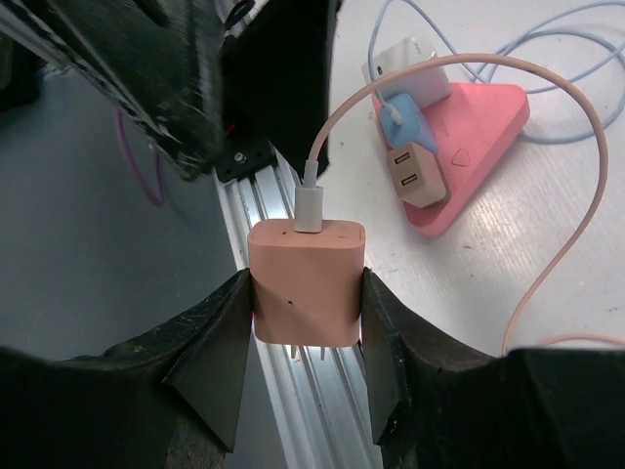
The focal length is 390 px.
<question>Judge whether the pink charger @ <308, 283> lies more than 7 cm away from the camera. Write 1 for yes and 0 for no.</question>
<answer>1</answer>
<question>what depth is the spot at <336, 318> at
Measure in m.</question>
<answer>Maybe 0.137 m.</answer>
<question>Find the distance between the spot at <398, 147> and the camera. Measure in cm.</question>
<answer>Close to 28.6 cm.</answer>
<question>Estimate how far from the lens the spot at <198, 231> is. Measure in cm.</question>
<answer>Looks like 43.0 cm.</answer>
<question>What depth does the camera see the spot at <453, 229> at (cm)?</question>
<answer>33.3 cm or so.</answer>
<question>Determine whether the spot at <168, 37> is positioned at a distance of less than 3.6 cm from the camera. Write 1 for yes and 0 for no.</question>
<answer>0</answer>
